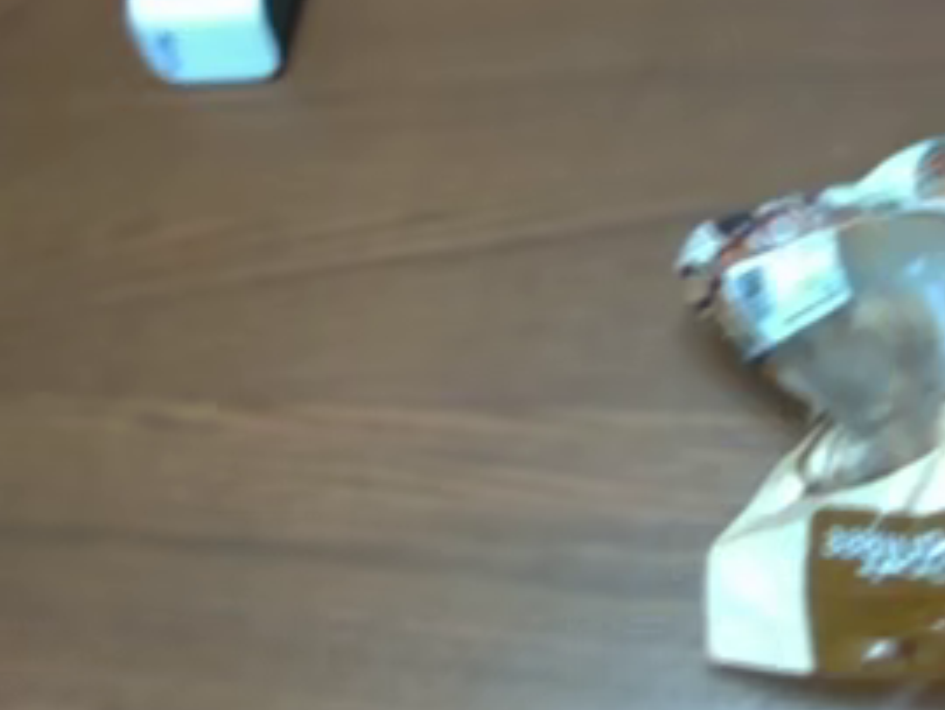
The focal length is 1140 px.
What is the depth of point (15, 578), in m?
0.595
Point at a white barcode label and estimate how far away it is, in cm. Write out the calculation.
Location: (785, 285)
Endpoints: (728, 317), (842, 271)
Apparent size = √((842 - 728)² + (317 - 271)²) = 123 px
Physical size ≈ 5.0 cm
Depth = focal length × physical size / apparent size = 1140 × 5.0 / 123 = 46.3 cm
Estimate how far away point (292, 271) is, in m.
0.645
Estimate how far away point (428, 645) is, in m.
0.518
